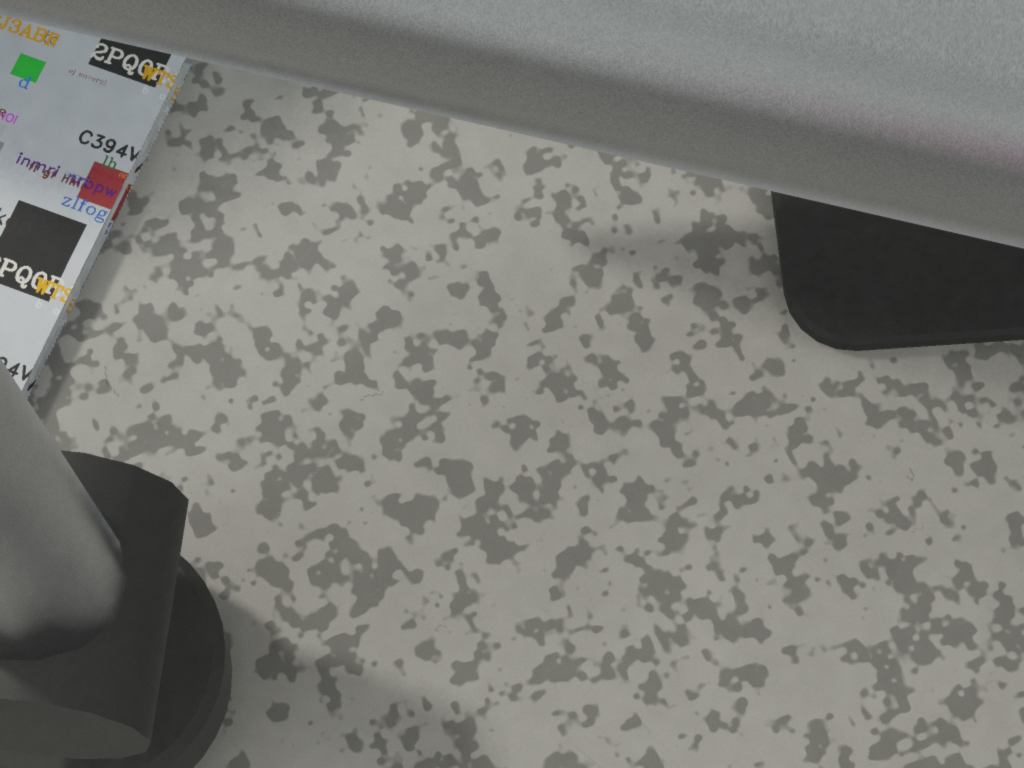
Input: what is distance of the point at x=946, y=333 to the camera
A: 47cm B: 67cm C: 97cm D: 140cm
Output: C
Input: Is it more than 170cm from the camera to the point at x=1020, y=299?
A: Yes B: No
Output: B
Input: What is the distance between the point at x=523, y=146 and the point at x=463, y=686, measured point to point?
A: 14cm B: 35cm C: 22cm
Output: C
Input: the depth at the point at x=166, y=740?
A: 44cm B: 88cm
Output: B
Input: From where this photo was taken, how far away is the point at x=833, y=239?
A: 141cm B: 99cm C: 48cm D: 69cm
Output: B
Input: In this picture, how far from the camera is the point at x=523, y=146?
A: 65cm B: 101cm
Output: B
